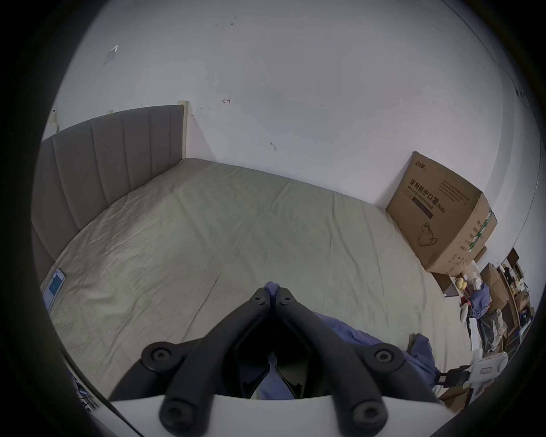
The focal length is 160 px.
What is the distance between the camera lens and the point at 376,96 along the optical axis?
63.0cm

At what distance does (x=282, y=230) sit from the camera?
560mm

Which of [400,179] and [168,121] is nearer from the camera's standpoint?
[168,121]

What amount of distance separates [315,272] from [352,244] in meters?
0.24

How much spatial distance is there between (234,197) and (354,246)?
52.7 centimetres

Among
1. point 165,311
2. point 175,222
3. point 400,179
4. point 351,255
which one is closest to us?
point 165,311

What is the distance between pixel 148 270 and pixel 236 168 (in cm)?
76.1

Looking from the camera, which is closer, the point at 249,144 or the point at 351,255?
the point at 351,255

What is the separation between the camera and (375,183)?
0.95 metres

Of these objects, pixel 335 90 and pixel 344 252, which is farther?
pixel 335 90

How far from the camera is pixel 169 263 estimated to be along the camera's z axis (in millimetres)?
348

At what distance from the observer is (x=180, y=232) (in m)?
0.44

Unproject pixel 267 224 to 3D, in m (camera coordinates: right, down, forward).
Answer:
(-0.021, 0.020, 0.565)

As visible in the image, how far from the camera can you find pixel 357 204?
3.069 feet

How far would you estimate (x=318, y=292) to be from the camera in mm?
387

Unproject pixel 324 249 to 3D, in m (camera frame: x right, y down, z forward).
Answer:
(0.174, 0.105, 0.527)

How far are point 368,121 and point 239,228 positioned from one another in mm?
936

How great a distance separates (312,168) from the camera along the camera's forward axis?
37.73 inches

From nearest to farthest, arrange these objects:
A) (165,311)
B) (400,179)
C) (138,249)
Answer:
(165,311) → (138,249) → (400,179)

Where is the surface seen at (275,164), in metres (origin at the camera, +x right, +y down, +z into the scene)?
(0.012, -0.342, 0.967)

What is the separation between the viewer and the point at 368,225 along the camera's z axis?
743 millimetres

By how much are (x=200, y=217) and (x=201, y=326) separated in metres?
0.36

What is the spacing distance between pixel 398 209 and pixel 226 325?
1228 millimetres
